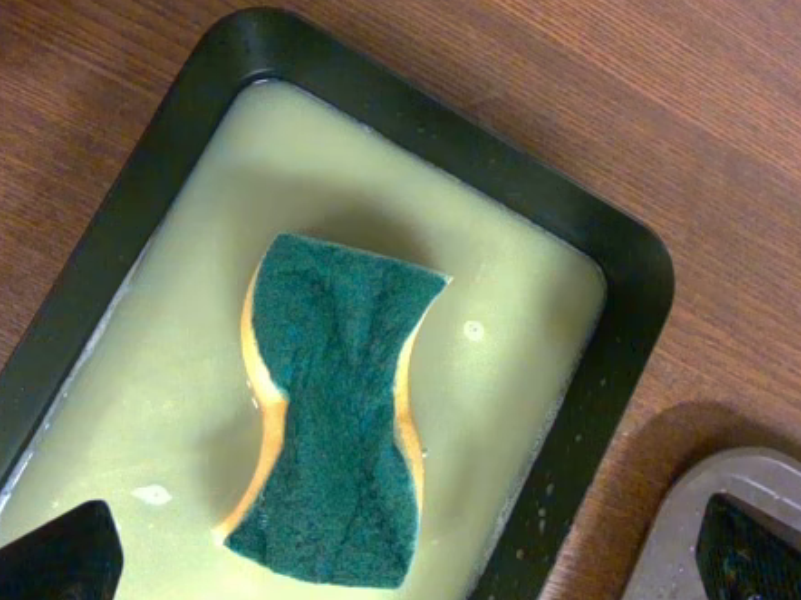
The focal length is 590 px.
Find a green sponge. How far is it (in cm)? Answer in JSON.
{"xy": [325, 519], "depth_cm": 20.1}
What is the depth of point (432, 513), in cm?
23.6
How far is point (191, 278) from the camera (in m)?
0.225
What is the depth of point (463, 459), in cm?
24.0
